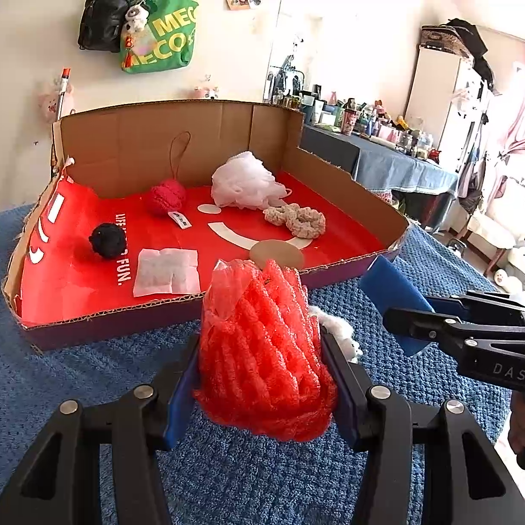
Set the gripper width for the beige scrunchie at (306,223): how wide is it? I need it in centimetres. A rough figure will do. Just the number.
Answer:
3
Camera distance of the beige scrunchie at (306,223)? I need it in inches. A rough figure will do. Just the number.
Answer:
12
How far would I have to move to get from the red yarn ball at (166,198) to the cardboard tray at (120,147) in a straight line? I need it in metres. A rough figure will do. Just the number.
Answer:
0.11
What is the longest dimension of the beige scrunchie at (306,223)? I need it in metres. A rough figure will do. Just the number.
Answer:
0.08
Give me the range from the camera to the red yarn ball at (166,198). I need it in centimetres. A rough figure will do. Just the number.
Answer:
29
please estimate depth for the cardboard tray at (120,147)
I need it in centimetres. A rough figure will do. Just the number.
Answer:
30
